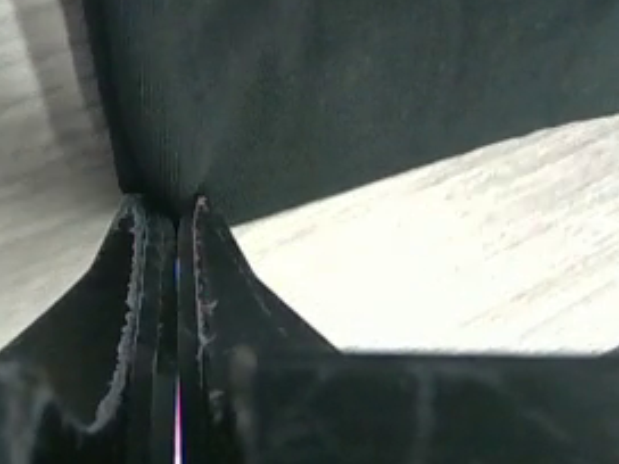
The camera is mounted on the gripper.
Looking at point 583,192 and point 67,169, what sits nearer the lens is point 67,169.
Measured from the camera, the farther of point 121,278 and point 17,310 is point 17,310.
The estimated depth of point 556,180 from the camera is 23cm.
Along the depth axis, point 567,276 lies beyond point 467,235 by 3cm.
